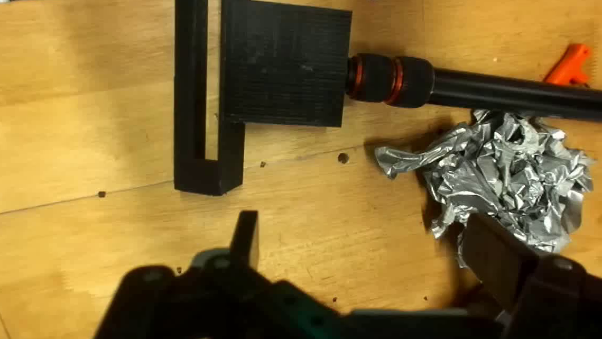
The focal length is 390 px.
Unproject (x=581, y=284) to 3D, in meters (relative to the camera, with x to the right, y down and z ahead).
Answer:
(0.078, 0.032, 0.109)

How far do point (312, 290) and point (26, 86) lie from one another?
0.278 meters

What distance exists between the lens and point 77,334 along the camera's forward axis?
0.318 metres

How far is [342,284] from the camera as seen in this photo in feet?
1.171

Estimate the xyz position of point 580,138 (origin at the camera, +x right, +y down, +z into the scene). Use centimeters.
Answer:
(26.3, -2.9, 37.4)

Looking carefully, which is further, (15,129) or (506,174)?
(506,174)

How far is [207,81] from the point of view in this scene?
11.59 inches

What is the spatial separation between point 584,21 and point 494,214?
0.191 meters

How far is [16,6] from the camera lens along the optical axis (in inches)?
10.36

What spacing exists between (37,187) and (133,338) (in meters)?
0.264

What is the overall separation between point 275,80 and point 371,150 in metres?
0.112

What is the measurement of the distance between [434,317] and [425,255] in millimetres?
287

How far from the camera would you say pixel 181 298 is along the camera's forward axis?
0.349 feet

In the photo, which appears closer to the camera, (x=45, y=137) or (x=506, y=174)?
(x=45, y=137)

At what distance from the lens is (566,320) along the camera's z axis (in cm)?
8.7

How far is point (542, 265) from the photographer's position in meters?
0.119

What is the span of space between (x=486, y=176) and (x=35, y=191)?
35.1 cm

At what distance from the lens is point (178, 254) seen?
320 millimetres

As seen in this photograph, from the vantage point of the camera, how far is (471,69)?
33.9 centimetres

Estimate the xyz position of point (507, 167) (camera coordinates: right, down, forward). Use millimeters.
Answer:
(164, -2, 314)

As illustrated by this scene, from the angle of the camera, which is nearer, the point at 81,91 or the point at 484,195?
the point at 81,91
